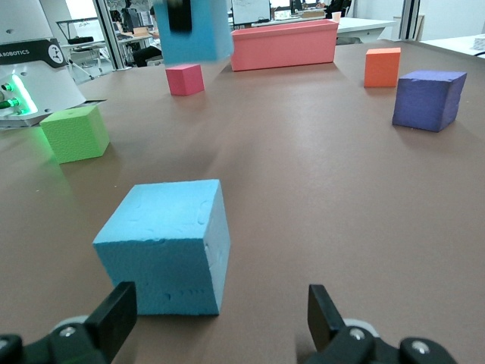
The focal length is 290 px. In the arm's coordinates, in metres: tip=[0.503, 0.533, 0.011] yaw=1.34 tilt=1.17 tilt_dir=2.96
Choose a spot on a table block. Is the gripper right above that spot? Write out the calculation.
Table block: pixel (168, 247)
Spot straight below the gripper: (230, 314)
Offset right in the image ≈ -0.024 m
Offset up in the image ≈ 0.002 m
Image right, in the arm's axes = (cos(yaw), sin(yaw)) = (cos(1.34), sin(1.34)) = (0.229, 0.973)
Image up, in the arm's axes = (-sin(yaw), cos(yaw)) = (-0.973, 0.229)
Move = offset right × image right + offset up × image up = -0.024 × (0.229, 0.973) + 0.002 × (-0.973, 0.229) = (-0.007, -0.023) m
New position = tip + move = (0.503, 0.533) + (-0.007, -0.023) = (0.496, 0.510) m
Distance to move = √((-0.007)² + (-0.023)²) = 0.024 m
Lined up (within 0.02 m)? 0.024 ≥ 0.02, so no
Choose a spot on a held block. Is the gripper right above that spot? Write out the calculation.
Held block: pixel (194, 31)
Spot straight below the gripper: (230, 314)
Offset right in the image ≈ -0.027 m
Offset up in the image ≈ 0.249 m
Image right, in the arm's axes = (cos(yaw), sin(yaw)) = (cos(1.34), sin(1.34)) = (0.229, 0.973)
Image up, in the arm's axes = (-sin(yaw), cos(yaw)) = (-0.973, 0.229)
Move = offset right × image right + offset up × image up = -0.027 × (0.229, 0.973) + 0.249 × (-0.973, 0.229) = (-0.248, 0.031) m
New position = tip + move = (0.503, 0.533) + (-0.248, 0.031) = (0.255, 0.564) m
Distance to move = √((-0.248)² + 0.031²) = 0.250 m
Lined up (within 0.02 m)? 0.250 ≥ 0.02, so no
